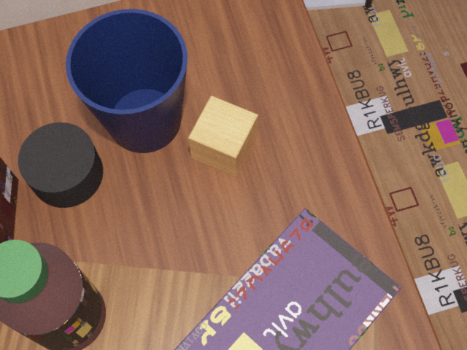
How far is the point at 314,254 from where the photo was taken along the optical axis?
0.388 meters

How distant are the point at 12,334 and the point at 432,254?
1.038 m

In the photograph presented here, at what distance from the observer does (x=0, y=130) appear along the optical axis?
520mm

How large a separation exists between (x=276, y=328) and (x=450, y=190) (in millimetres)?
1111

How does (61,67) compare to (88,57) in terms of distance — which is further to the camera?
(61,67)

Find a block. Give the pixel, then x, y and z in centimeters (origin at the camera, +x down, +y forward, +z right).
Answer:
[223, 135], at (-2.6, 47.5, -0.7)

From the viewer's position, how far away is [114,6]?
560 mm

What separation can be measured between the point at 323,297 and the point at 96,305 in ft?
0.479

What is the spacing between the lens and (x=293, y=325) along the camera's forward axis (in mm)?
374

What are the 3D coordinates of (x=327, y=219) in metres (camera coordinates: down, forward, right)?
(0.031, 0.489, 0.065)

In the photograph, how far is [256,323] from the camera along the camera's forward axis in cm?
37.4

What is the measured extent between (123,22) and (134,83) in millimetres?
64

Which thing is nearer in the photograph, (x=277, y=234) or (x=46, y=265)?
(x=46, y=265)

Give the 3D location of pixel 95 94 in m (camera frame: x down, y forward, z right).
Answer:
(-0.056, 0.487, -0.095)

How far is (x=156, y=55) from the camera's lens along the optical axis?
489mm

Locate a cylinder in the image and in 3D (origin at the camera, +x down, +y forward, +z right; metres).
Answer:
(60,165), at (-0.007, 0.475, -0.116)

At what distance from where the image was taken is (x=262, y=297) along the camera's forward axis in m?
0.380

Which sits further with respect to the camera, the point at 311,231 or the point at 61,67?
the point at 61,67

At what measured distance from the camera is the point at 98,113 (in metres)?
0.440
